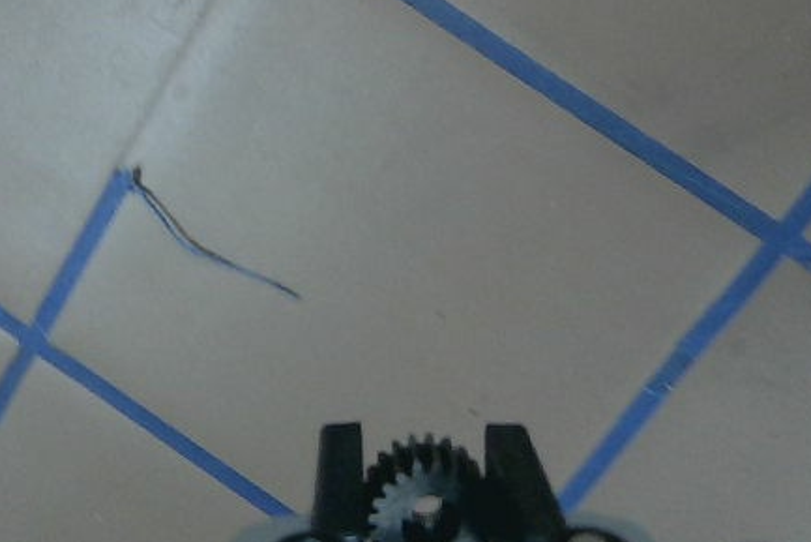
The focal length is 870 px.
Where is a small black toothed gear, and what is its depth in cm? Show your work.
Pixel: (420, 484)
Edges: (369, 505), (471, 505)
Apparent span = 471 − 369 = 102 px
True span ≈ 1.6 cm
Depth = focal length × true span / apparent span = 870 × 1.6 / 102 = 13.6 cm
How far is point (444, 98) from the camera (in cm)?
37.0
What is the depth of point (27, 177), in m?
0.413
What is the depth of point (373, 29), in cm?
37.0
